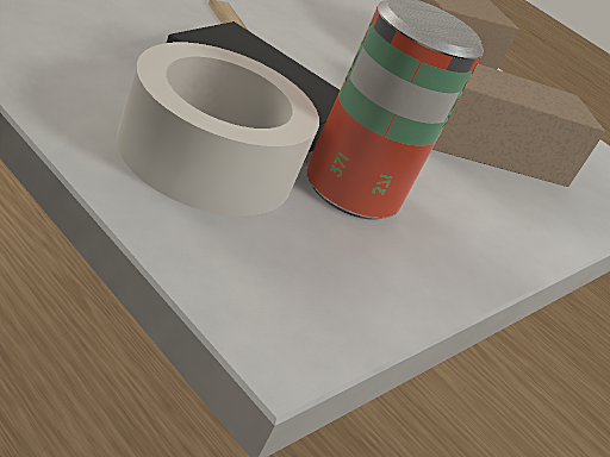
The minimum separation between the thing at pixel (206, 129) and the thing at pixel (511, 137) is 133 millimetres.
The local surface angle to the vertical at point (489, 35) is 0 deg.
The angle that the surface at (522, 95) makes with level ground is 0 deg.
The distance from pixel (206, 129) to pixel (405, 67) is 114 millimetres.
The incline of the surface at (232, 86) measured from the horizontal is 90 deg.
